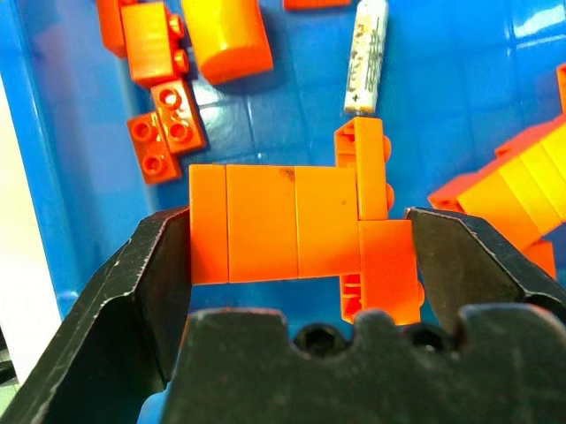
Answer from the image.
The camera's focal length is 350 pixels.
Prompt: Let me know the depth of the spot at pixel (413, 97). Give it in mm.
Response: 152mm.

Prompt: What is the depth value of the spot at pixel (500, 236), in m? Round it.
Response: 0.07m.

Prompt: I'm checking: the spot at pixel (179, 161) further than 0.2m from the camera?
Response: No.

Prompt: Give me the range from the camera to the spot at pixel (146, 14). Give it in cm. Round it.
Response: 14cm.

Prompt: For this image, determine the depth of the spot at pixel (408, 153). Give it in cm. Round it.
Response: 15cm.

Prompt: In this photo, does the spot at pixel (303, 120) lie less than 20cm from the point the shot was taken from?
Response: Yes.

